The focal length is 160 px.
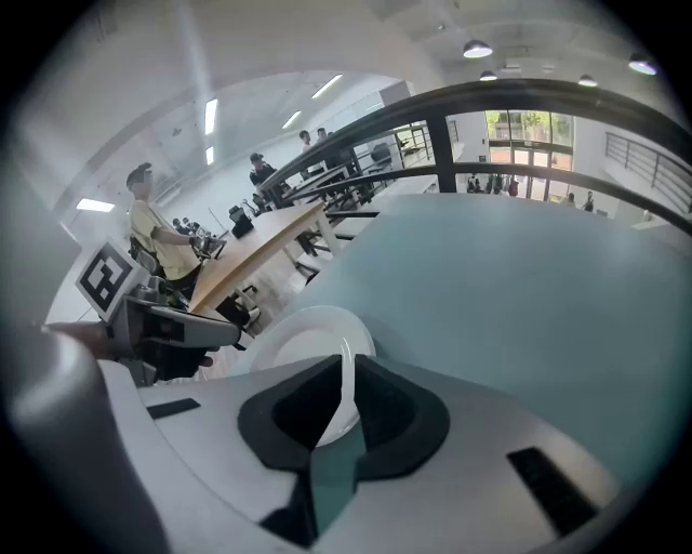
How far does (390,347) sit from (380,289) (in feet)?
0.270

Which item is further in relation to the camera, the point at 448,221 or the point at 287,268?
the point at 287,268

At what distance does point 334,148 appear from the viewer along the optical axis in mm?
624

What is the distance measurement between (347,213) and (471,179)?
6265 millimetres

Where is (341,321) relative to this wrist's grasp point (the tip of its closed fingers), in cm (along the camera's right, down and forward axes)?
(-0.1, 0.0, 7.6)

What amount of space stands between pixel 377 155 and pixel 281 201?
2174 mm

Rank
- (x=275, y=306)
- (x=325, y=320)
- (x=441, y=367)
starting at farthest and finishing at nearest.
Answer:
(x=275, y=306)
(x=325, y=320)
(x=441, y=367)

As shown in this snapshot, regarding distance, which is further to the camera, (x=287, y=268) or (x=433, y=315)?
(x=287, y=268)

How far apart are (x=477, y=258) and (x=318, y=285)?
24.4cm

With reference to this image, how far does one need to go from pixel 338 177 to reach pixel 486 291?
2488mm

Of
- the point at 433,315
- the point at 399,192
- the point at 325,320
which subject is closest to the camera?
the point at 433,315

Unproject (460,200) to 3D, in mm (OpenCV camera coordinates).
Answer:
(243, -163, 297)

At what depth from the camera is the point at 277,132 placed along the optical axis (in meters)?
4.279

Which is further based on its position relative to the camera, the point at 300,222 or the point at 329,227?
the point at 329,227

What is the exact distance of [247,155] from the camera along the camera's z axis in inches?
161.85

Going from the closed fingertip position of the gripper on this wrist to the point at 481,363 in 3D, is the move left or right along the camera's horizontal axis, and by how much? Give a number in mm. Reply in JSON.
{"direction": "right", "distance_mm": 122}

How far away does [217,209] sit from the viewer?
4307mm

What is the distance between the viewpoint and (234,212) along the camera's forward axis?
4093 mm

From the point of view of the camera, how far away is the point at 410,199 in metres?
0.388

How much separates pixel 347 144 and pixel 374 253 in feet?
1.931

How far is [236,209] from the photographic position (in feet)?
13.534

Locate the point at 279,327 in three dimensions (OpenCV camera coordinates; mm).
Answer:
(-96, 73, 212)

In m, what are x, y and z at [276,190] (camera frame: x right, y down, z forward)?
(-0.672, -0.788, 1.354)

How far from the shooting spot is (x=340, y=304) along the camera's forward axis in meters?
0.225

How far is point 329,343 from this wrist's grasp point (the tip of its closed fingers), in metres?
0.074

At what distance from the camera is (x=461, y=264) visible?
18.9 cm

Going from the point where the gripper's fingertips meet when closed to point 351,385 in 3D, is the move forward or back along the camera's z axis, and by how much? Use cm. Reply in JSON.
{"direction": "forward", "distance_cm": 2.8}
